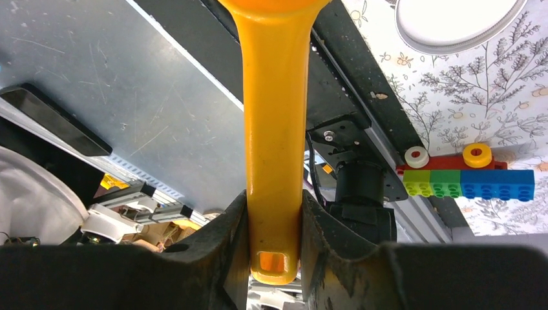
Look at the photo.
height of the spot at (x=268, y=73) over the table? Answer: 169 mm
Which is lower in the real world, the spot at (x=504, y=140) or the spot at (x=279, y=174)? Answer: the spot at (x=504, y=140)
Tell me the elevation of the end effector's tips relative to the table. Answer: 174 mm
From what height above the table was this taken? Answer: 242 mm
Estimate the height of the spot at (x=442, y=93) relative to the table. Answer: 0 mm
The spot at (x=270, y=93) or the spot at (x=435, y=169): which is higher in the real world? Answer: the spot at (x=270, y=93)
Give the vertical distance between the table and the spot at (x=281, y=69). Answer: 168 mm
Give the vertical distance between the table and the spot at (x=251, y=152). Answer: 186 mm
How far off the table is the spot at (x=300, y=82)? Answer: 167 mm
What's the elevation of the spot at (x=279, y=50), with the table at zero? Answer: 165 mm
